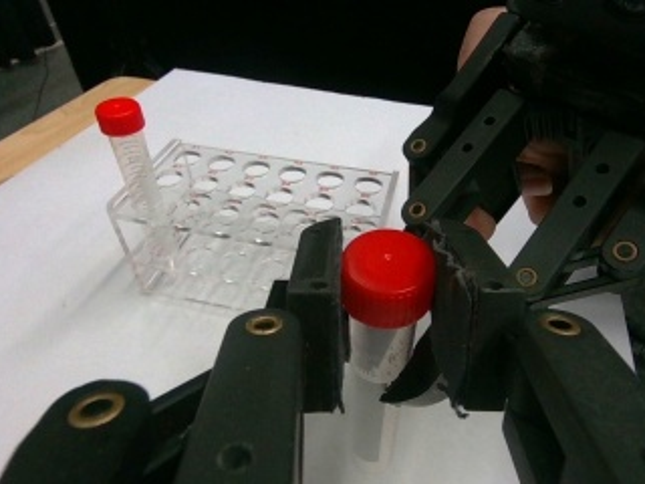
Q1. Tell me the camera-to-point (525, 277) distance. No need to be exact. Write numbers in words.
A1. ten centimetres

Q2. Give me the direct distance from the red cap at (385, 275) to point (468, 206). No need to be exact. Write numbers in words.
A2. seven centimetres

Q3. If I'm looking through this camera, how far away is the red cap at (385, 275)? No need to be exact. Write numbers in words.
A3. nine centimetres

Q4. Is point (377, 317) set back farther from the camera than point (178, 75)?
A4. no

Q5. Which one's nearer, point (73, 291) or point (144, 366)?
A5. point (144, 366)

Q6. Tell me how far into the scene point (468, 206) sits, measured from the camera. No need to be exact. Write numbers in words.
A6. fourteen centimetres

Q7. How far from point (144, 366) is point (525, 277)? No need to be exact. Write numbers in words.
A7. twenty-two centimetres

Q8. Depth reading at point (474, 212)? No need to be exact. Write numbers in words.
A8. fourteen centimetres

